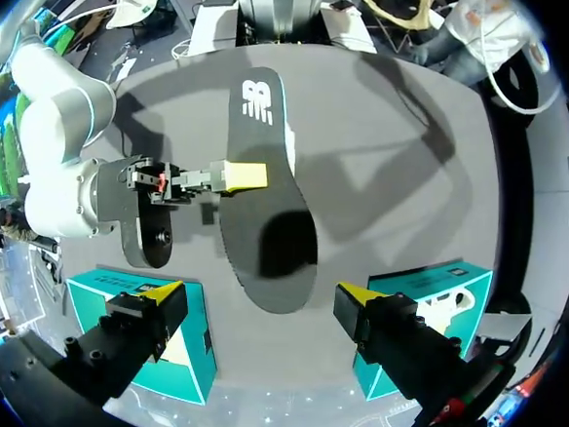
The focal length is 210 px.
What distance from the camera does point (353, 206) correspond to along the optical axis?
0.441 m

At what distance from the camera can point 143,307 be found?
6.2 centimetres

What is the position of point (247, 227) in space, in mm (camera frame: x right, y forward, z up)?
(-34, 190, -13)

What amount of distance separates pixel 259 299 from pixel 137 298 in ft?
0.452

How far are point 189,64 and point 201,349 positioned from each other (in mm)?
728

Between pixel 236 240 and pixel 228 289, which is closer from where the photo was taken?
pixel 236 240

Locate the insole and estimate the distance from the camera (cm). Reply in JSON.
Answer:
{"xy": [267, 213], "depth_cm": 19.0}

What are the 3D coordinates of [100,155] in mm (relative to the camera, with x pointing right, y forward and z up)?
(-538, 411, 172)

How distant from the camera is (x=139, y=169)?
0.434 ft

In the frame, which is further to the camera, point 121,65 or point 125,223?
point 121,65

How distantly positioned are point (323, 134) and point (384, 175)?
17.2 cm

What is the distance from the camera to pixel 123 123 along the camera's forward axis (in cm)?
41.1

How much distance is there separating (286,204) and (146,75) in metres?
0.611

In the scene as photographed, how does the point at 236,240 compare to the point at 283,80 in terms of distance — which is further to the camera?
the point at 283,80

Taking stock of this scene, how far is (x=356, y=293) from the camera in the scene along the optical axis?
0.317 ft

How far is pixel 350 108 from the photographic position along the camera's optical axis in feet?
1.419

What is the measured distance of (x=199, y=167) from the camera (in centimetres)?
42.7

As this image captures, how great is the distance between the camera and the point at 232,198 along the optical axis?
0.189m
